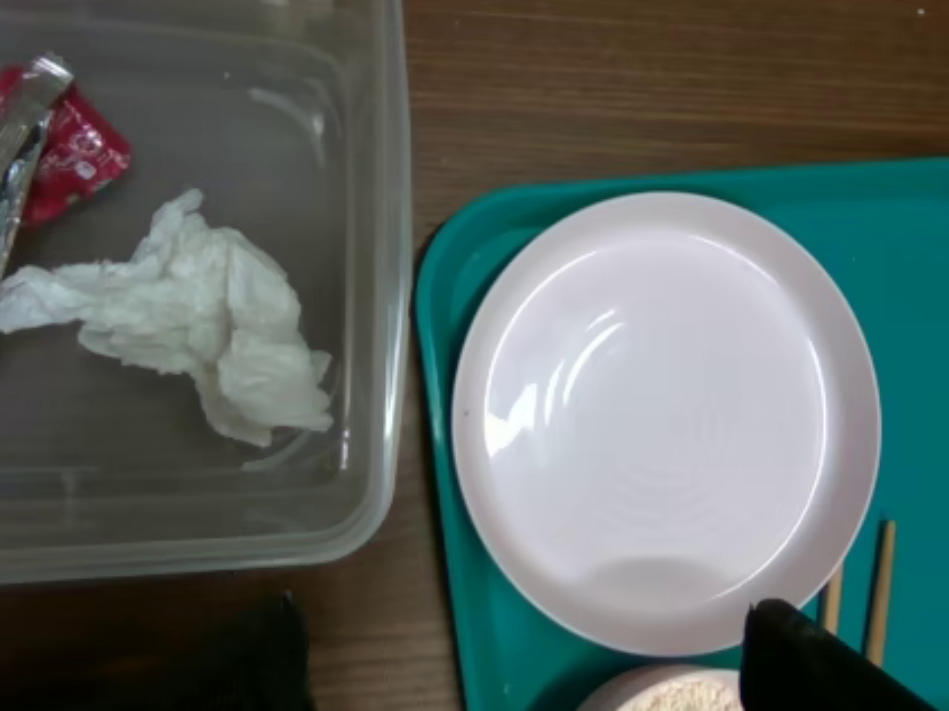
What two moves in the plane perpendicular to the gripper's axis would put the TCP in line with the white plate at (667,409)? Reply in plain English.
Aligning the claw with the white plate at (667,409) in the gripper's own frame takes 59 millimeters right and 79 millimeters down.
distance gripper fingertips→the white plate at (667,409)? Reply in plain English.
The white plate at (667,409) sits 224 millimeters from the gripper's fingertips.
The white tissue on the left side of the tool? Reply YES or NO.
YES
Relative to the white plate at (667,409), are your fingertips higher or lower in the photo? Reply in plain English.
In the photo, the fingertips appear lower than the white plate at (667,409).
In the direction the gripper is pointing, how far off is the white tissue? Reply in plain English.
Counting only the direction the gripper points, the white tissue is ahead of the jaw tips by 149 millimeters.
